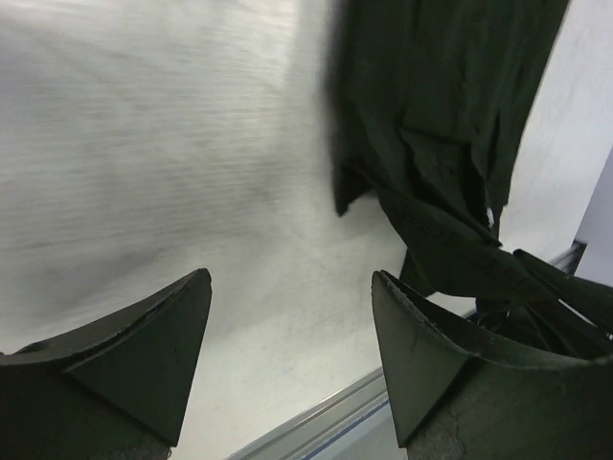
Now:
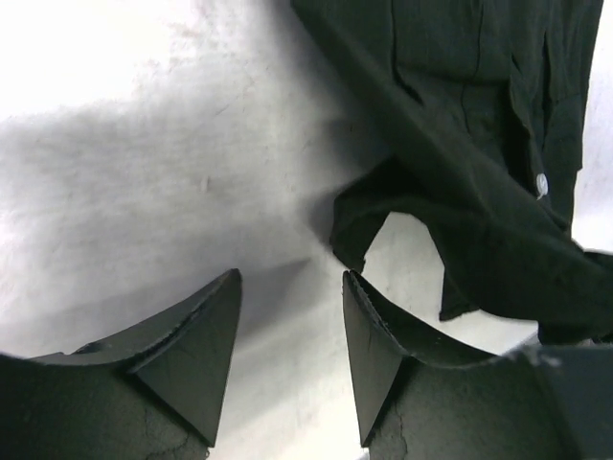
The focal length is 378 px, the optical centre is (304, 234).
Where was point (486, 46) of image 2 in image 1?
[460, 118]
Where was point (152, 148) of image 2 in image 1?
[238, 170]
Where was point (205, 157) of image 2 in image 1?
[268, 179]
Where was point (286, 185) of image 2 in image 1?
[313, 201]
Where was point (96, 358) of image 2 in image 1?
on the gripper
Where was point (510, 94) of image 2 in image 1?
[469, 152]
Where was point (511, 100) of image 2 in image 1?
[470, 156]
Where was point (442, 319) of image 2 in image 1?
hidden
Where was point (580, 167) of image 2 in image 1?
[506, 203]
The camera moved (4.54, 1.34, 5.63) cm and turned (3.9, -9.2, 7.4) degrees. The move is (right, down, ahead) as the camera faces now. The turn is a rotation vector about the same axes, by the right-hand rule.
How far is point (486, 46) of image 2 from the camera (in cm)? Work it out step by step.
In image 1: (460, 118)
Lens distortion: small
Corrected for the turn = (460, 118) rotated by (-3.9, 9.2, -7.4) degrees = (516, 113)
Parallax in y = 113 - 46 = 67 px
Pixels from centre = 113 - 234 = -121 px
Depth = (focal length * move down - pixels from centre * move ahead) / parallax = (378 * 1.34 - (-121) * 5.63) / 67 = (506.52 - (-681.23)) / 67 = 1187.75 / 67 = 17.7 cm
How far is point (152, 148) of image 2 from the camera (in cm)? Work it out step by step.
In image 1: (238, 170)
Lens distortion: small
Corrected for the turn = (238, 170) rotated by (-3.9, 9.2, -7.4) degrees = (294, 202)
Parallax in x = 294 - 152 = 142 px
Pixels from centre = 294 - 304 = -10 px
Depth = (focal length * move right - pixels from centre * move ahead) / parallax = (378 * 4.54 - (-10) * 5.63) / 142 = (1716.12 - (-56.3)) / 142 = 1772.42 / 142 = 12.5 cm
